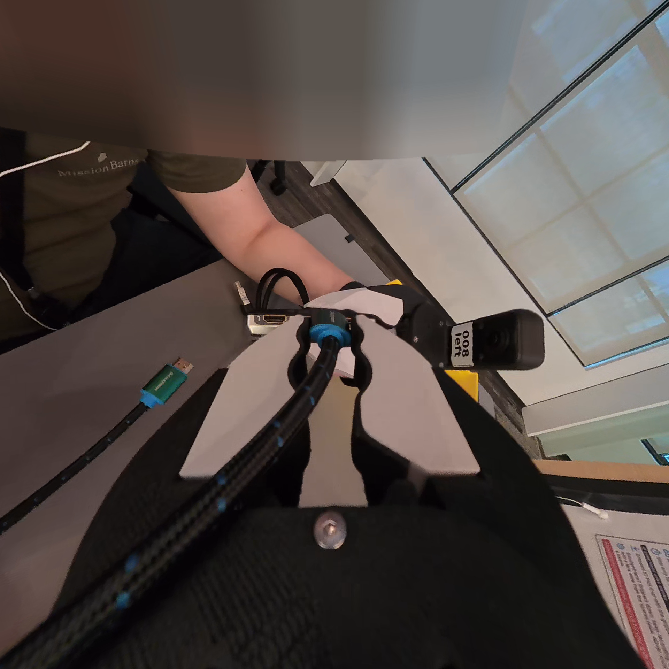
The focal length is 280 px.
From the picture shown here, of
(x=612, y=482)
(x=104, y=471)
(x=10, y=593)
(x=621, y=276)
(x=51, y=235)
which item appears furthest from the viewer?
(x=621, y=276)

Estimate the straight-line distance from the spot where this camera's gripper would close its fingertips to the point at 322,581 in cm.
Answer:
11.1

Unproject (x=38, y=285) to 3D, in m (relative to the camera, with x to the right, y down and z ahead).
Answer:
(-0.331, -0.055, 0.314)

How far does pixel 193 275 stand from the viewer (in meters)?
0.398

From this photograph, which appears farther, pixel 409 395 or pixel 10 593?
pixel 10 593

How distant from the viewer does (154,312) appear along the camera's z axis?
337mm

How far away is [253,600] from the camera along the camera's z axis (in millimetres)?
42

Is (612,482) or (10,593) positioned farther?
(612,482)

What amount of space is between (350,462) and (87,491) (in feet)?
0.979

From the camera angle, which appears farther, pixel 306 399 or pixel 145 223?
pixel 145 223

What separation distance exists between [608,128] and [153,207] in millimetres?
3050

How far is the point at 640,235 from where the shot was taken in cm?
226.5

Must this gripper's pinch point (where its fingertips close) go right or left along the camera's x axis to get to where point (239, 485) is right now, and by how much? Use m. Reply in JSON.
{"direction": "left", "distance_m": 0.019}

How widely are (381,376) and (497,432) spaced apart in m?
0.035

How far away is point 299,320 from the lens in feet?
0.403

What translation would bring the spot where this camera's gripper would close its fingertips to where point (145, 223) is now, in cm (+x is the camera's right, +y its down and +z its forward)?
(-35.0, -19.8, 37.6)

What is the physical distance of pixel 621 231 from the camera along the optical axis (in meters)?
2.296

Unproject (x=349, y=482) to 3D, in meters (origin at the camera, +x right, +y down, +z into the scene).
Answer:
(0.021, 0.209, 0.398)

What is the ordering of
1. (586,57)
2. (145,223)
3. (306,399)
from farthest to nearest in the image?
(586,57)
(145,223)
(306,399)

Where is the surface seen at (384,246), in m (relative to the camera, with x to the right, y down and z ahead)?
(0.524, -0.919, 2.921)

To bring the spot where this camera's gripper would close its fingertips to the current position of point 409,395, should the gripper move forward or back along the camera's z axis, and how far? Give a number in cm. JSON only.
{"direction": "back", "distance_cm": 6.1}

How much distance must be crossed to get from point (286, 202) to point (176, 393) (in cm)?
207.3

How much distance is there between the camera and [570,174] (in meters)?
2.235

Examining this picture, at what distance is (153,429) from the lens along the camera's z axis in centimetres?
28.0

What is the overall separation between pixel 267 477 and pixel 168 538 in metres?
0.022

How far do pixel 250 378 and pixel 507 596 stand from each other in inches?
3.00

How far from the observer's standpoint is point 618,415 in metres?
2.557
